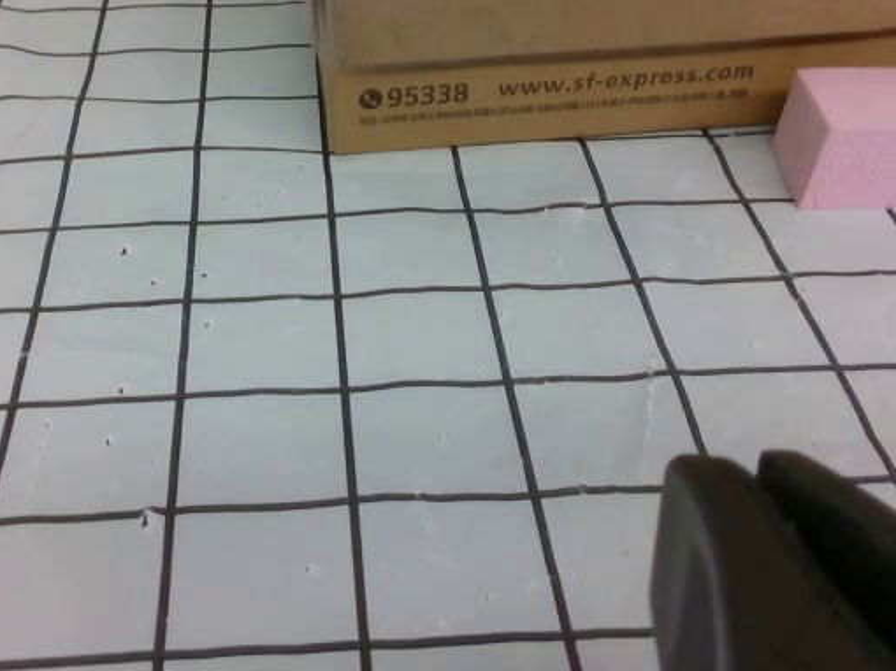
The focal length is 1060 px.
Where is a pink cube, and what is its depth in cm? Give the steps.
Position in the image: (844, 137)
Edges: (833, 67), (833, 208)
Apparent span = 208 - 67 = 141 px
True span ≈ 4.9 cm
Distance from the camera = focal length * true span / apparent span = 1060 * 4.9 / 141 = 36.8 cm
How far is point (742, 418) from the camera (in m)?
0.30
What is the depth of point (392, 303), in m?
0.34
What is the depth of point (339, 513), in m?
0.28
